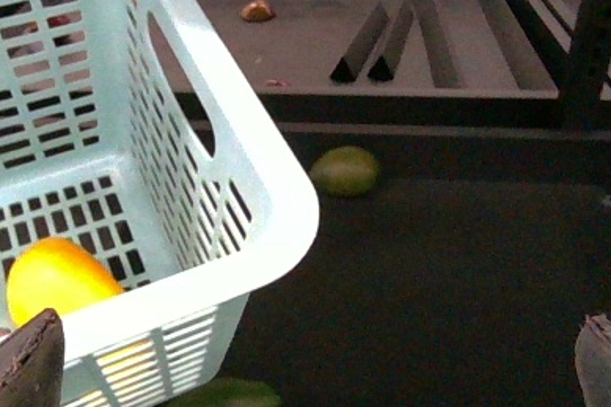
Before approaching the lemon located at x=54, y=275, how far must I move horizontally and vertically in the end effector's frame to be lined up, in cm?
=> left 13.6 centimetres and down 15.6 centimetres
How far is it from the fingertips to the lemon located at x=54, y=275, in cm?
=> 30.2 centimetres
